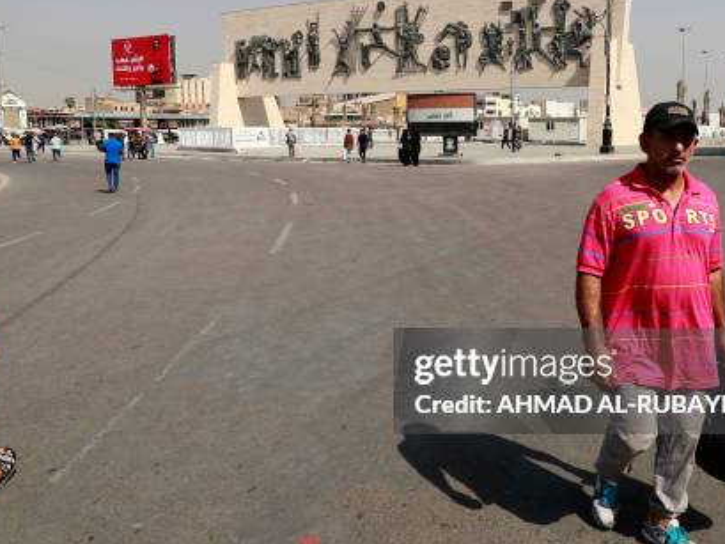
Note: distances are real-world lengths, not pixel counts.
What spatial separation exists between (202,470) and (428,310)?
3434 mm

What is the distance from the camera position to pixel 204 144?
191 feet

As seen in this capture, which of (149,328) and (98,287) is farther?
(98,287)

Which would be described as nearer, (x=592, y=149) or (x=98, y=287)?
(x=98, y=287)

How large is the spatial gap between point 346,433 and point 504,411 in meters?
0.94

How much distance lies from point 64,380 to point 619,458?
141 inches

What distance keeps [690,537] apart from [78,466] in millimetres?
2854

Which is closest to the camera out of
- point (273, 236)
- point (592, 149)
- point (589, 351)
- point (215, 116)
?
point (589, 351)

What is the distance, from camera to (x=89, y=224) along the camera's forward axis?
13120mm

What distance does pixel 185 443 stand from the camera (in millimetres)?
4003

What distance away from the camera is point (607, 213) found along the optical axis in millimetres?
2943

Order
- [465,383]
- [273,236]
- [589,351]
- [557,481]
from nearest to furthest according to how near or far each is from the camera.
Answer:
[589,351] < [557,481] < [465,383] < [273,236]

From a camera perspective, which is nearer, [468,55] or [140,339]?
[140,339]

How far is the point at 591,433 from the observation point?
430cm

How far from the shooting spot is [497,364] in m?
4.85

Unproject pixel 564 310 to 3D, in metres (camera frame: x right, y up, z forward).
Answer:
(1.80, -0.35, 6.84)

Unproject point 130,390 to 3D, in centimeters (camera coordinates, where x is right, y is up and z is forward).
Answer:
(-152, -78, 476)

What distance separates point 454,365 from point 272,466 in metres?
1.54

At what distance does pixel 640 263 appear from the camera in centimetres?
293

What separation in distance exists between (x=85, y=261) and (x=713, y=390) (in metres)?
8.05

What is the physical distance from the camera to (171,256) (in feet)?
31.9

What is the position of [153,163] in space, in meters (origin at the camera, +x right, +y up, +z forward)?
(-10.63, 5.50, 36.88)

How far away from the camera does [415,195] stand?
17.7 metres
